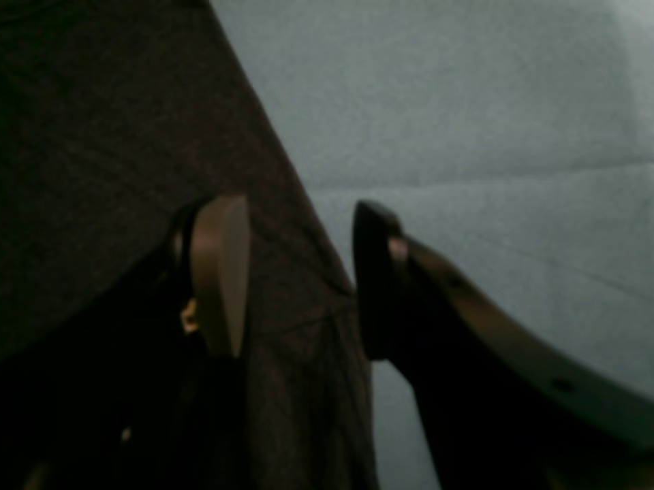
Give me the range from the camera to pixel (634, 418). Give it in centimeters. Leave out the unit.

4.9

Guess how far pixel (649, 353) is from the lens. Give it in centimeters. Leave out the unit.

19.3

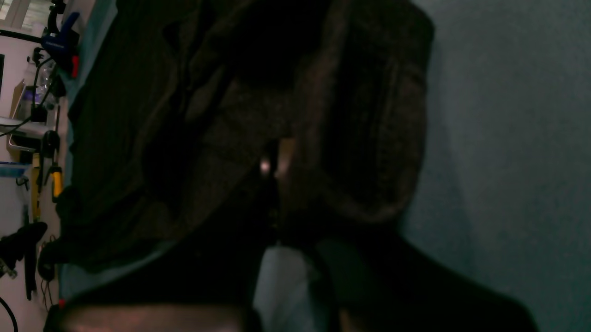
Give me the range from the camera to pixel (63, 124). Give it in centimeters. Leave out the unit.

60.3

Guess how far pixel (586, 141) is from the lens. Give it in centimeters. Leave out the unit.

6.4

